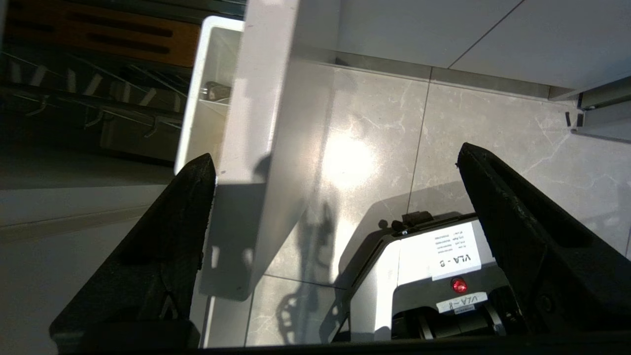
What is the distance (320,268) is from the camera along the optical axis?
2.920 ft

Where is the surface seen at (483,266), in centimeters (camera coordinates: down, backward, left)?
(16.8, -61.8, -33.2)

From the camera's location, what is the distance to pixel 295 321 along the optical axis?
2.977 feet

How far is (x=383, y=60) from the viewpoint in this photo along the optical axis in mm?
875

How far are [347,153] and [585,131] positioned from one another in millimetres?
626

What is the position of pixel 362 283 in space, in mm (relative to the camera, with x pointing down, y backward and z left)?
(205, -637, -96)

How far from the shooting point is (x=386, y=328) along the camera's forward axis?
0.63 metres

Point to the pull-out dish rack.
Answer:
(256, 123)

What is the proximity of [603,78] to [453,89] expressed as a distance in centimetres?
31.7

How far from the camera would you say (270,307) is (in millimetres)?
904

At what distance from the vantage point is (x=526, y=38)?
2.013ft

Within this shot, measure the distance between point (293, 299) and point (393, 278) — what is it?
1.229 ft

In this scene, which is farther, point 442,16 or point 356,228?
point 356,228

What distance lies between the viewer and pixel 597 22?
1.748 ft

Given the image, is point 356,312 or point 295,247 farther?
point 295,247

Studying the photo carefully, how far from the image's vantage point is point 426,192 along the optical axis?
2.861 feet

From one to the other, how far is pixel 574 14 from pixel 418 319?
0.61m
